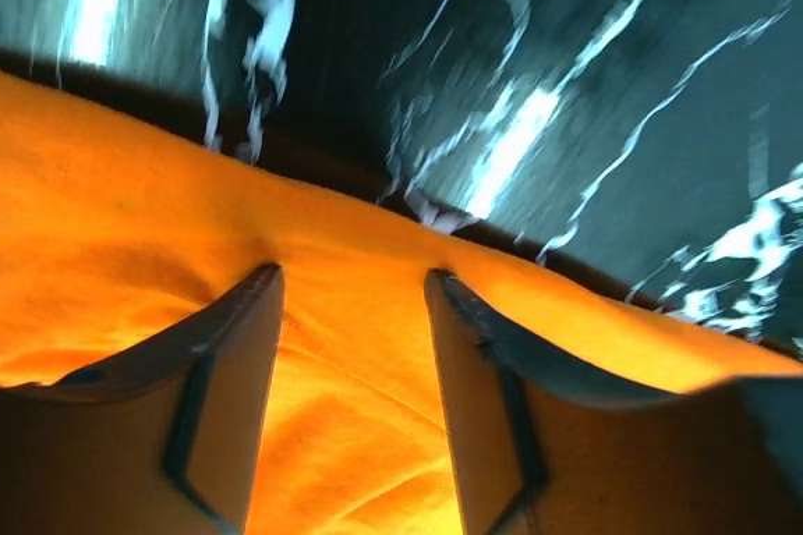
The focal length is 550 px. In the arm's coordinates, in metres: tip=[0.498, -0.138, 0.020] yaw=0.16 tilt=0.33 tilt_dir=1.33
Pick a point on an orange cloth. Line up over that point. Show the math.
Orange cloth: pixel (78, 229)
Going straight down, the gripper lands at: (352, 276)
Gap right in the image ≈ -0.067 m
Gap up in the image ≈ 0.021 m
Image right, in the arm's axes = (cos(yaw), sin(yaw)) = (cos(0.16), sin(0.16)) = (0.987, 0.159)
Image up, in the arm's axes = (-sin(yaw), cos(yaw)) = (-0.159, 0.987)
Move = gap right × image right + gap up × image up = -0.067 × (0.987, 0.159) + 0.021 × (-0.159, 0.987) = (-0.069, 0.010) m
New position = tip + move = (0.498, -0.138) + (-0.069, 0.010) = (0.429, -0.128) m
Length of the move = √((-0.069)² + 0.010²) = 0.070 m
Lined up before moving (within 0.02 m)? 0.070 ≥ 0.02, so no
